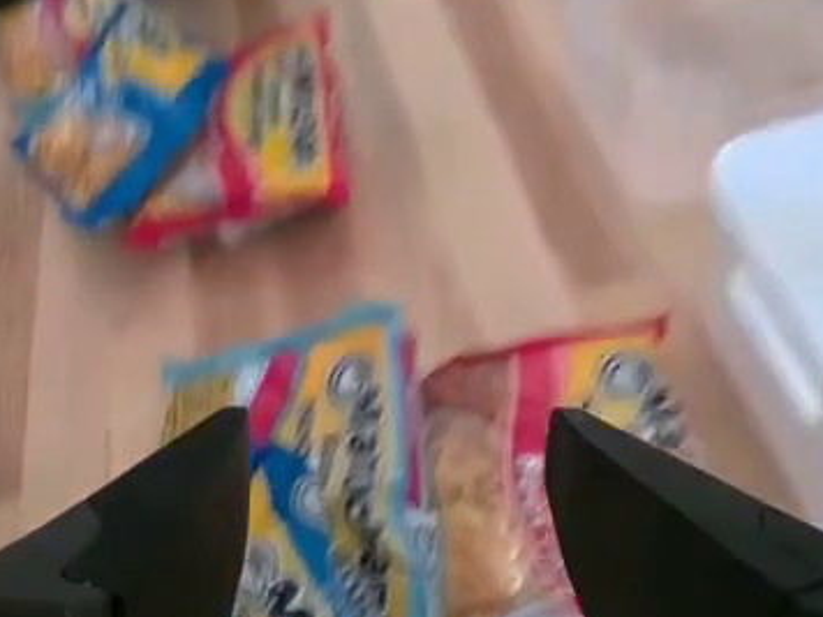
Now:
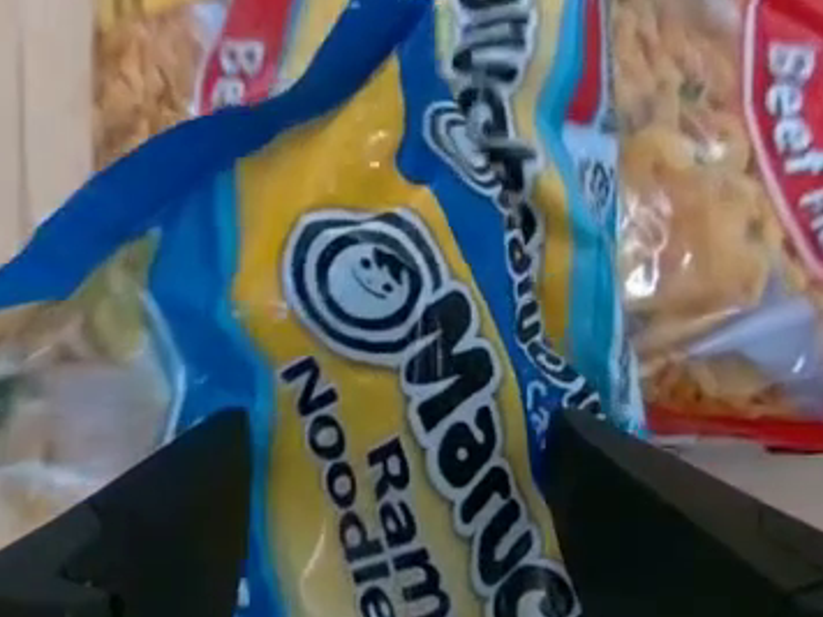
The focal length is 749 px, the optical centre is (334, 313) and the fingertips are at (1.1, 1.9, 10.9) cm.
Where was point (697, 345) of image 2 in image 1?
out of view
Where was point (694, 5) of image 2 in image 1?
[479, 436]
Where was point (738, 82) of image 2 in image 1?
[503, 477]
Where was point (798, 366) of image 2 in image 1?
out of view
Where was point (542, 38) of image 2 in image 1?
[386, 468]
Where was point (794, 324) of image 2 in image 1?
[541, 612]
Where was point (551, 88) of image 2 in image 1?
[393, 491]
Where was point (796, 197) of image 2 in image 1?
[536, 540]
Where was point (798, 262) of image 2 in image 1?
[538, 577]
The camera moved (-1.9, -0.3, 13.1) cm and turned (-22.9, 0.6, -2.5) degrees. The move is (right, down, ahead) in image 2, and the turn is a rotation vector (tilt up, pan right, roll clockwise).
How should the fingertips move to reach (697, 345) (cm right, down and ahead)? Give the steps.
Same point in image 1: out of view, so can't triangulate
Depth: about 13.2 cm
Right of the camera = (x - centre x) * depth / focal length = (697 - 334) * 13.2 / 749 = 6.4 cm
Down from the camera = (y - centre y) * depth / focal length = (345 - 313) * 13.2 / 749 = 0.6 cm
From the fingertips = (right, down, depth) - fingertips = (6.4, 0.6, 13.2) - (1.1, 1.9, 10.9) = (5.3, -1.3, 2.3) cm
Would closing now pinch that exact spot? no
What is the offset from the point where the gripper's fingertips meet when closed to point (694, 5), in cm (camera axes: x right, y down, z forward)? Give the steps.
Same point in image 1: (479, 436)
Lens distortion: small
Without the rotation = (479, 436) rotated by (22.9, -0.6, 2.5) degrees = (474, 139)
Disparity in x = 474 - 694 = -220 px
Pixels from centre = 474 - 334 = 140 px
Depth = (focal length * move right - pixels from centre * move ahead) / disparity = (749 * (-1.9) - 140 * 13.1) / (-220) = (-1423.1 - 1834) / (-220) = -3257.1 / (-220) = 14.8 cm
Right of the camera = (x - centre x) * depth / focal length = (694 - 334) * 14.8 / 749 = 7.1 cm
Down from the camera = (y - centre y) * depth / focal length = (5 - 313) * 14.8 / 749 = -6.1 cm
From the fingertips = (right, down, depth) - fingertips = (7.1, -6.1, 14.8) - (1.1, 1.9, 10.9) = (6.0, -8.0, 3.9) cm
Would closing now pinch that exact spot? no
